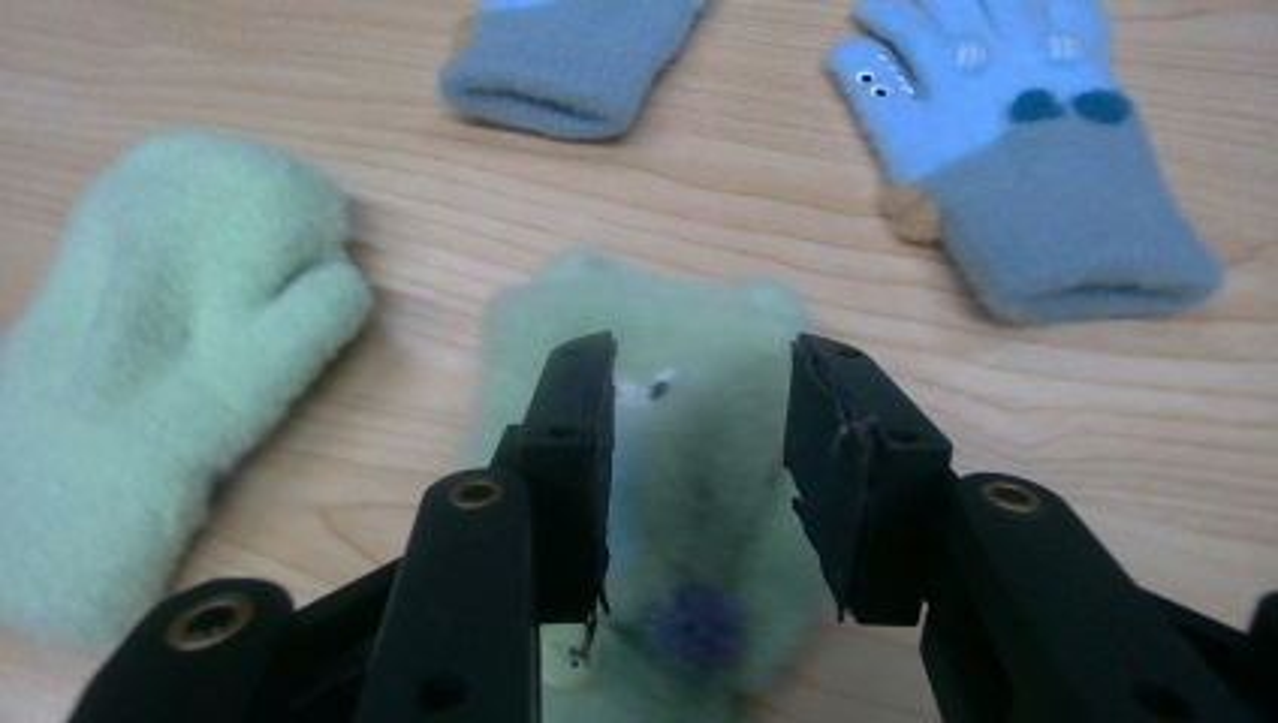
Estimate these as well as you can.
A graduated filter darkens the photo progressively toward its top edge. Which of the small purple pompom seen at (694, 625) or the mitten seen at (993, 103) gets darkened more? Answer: the mitten
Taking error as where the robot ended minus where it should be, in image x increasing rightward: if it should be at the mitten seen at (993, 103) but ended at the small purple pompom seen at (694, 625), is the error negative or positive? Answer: negative
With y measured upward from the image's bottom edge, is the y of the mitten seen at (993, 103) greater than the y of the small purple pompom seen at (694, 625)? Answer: yes
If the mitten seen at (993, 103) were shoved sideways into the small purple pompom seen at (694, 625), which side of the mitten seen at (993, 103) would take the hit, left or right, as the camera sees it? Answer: left
